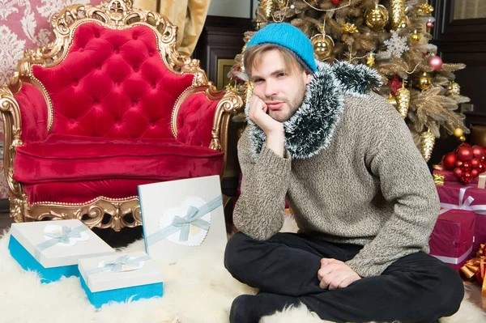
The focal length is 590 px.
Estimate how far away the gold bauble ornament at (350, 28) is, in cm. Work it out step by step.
Opposite edges: (342, 28), (357, 28)
Real size ≈ 7.8 cm
Apparent size = 357 - 342 = 15 px
Depth = focal length · real size / apparent size = 590 · 7.8 / 15 = 306.8 cm
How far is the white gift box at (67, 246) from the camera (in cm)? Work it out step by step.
Opposite edges: (11, 255), (113, 248)
Real size ≈ 36.9 cm
Apparent size = √((113 - 11)² + (255 - 248)²) = 102 px
Depth = focal length · real size / apparent size = 590 · 36.9 / 102 = 213.4 cm
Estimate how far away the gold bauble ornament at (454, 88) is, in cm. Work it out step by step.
Opposite edges: (453, 80), (453, 95)
Real size ≈ 8.2 cm
Apparent size = 95 - 80 = 15 px
Depth = focal length · real size / apparent size = 590 · 8.2 / 15 = 322.5 cm
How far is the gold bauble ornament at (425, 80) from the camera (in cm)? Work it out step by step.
Opposite edges: (424, 72), (424, 90)
Real size ≈ 9.8 cm
Apparent size = 90 - 72 = 18 px
Depth = focal length · real size / apparent size = 590 · 9.8 / 18 = 321.2 cm
